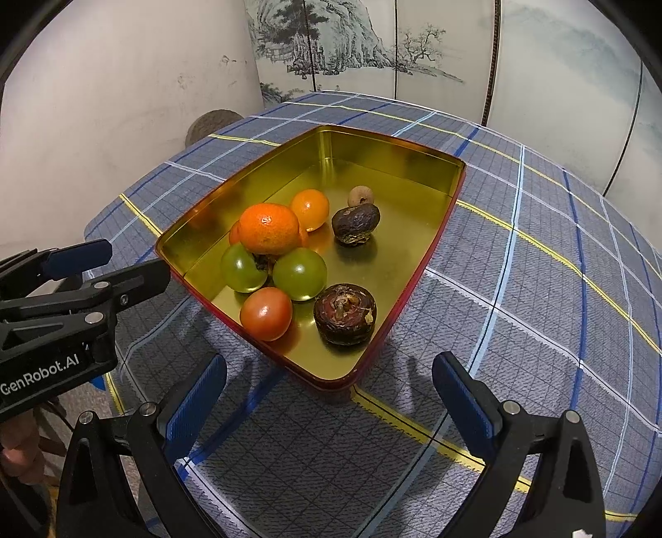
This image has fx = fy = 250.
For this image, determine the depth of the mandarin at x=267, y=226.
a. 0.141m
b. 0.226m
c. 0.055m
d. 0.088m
a
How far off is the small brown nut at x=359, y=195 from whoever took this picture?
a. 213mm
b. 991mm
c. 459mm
a
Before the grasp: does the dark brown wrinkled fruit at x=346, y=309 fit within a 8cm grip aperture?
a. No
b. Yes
b
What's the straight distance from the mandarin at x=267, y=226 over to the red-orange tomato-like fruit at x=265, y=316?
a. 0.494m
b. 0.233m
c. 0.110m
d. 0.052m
d
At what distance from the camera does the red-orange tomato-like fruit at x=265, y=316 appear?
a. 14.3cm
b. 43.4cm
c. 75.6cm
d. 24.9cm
a
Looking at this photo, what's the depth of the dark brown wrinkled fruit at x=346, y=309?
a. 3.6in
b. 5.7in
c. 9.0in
b
